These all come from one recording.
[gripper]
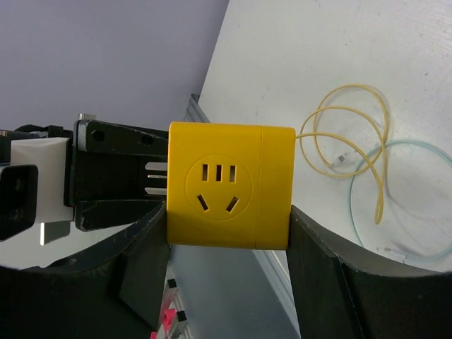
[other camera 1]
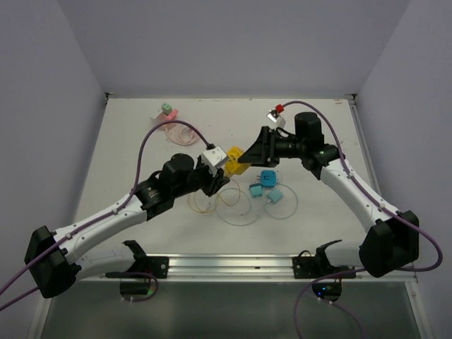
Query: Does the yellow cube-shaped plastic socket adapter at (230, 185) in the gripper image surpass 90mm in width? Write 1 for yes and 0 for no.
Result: 0
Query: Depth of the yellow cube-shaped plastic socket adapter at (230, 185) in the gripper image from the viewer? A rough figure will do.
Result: Approximately 122mm.
